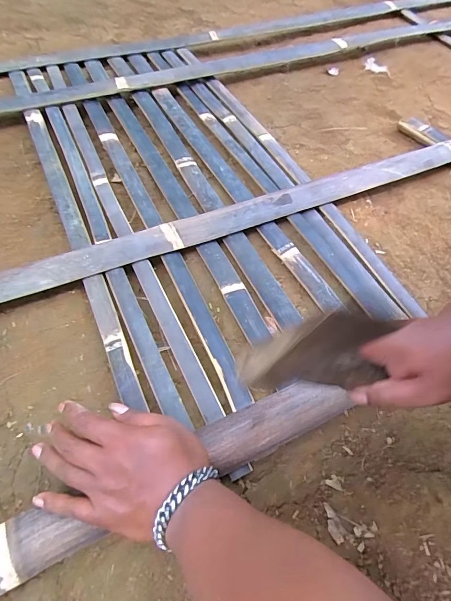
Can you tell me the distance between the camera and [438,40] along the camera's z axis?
96.2 cm

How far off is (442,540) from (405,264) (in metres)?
0.360

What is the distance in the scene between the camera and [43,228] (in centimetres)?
55.8

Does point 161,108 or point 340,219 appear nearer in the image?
point 340,219

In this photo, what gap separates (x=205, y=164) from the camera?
64.3 centimetres

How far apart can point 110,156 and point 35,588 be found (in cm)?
57.4

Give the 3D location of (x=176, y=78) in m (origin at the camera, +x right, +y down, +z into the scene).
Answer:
(-0.097, -0.442, 0.741)

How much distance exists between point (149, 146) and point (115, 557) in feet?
1.944

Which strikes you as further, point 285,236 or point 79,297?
point 285,236

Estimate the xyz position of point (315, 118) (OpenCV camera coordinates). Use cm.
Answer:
(18.3, -37.0, 75.7)

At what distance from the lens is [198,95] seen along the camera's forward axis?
740mm

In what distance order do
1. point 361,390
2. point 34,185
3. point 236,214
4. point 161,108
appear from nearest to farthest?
point 361,390 → point 236,214 → point 34,185 → point 161,108

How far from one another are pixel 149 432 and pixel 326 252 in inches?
13.96

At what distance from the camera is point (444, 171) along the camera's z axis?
0.688 m

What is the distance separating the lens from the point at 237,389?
42.6 centimetres

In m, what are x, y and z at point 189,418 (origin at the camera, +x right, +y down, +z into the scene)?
(-0.039, 0.129, 0.406)

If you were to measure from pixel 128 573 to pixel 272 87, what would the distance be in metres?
0.872

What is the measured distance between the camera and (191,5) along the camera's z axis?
100.9 centimetres

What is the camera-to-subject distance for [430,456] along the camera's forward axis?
15.99 inches

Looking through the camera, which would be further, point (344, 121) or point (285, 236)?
point (344, 121)

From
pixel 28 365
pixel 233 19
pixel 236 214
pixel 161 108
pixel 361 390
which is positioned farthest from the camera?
pixel 233 19

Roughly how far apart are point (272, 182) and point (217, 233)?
153mm

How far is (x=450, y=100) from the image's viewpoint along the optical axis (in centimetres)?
82.8
